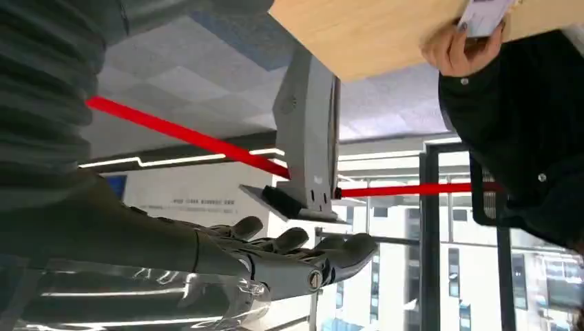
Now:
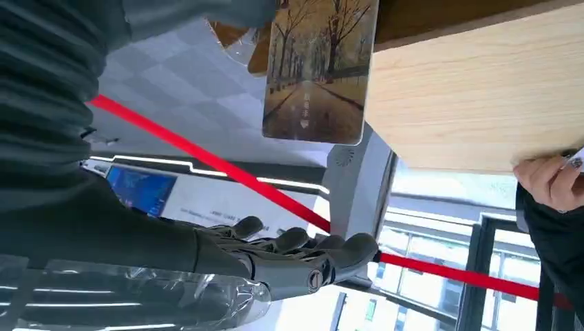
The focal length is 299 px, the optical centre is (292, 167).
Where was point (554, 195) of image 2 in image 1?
[454, 63]
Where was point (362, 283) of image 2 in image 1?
[329, 216]
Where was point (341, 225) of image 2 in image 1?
[298, 170]
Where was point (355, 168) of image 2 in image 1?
[300, 113]
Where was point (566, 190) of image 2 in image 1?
[461, 55]
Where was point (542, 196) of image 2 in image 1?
[445, 66]
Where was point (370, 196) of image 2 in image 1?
[320, 137]
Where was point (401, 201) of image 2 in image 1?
[352, 147]
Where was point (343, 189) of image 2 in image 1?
[294, 135]
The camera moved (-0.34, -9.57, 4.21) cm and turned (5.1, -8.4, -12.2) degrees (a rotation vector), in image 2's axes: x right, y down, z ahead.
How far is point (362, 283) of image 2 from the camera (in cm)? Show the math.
Match in image 1: (329, 216)
Lens distortion: small
With the camera's turn undone = (329, 216) rotated by (-5.1, 8.4, 12.2) degrees = (361, 257)
Parallax in y = 257 - 283 = -26 px
Pixels from centre = 257 - 167 = 90 px
Depth = (focal length · move down - pixels from centre · move ahead) / parallax = (299 · (-9.57) - 90 · 4.21) / (-26) = (-2861.43 - 378.9) / (-26) = -3240.33 / (-26) = 124.6 cm
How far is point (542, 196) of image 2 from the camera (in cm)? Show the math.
Match in image 1: (445, 66)
Lens distortion: small
With the camera's turn undone = (445, 66) rotated by (-5.1, 8.4, 12.2) degrees = (518, 128)
Parallax in y = 128 - 196 = -68 px
Pixels from centre = 128 - 167 = -39 px
Depth = (focal length · move down - pixels from centre · move ahead) / parallax = (299 · (-9.57) - (-39) · 4.21) / (-68) = (-2861.43 - (-164.19)) / (-68) = -2697.24 / (-68) = 39.7 cm
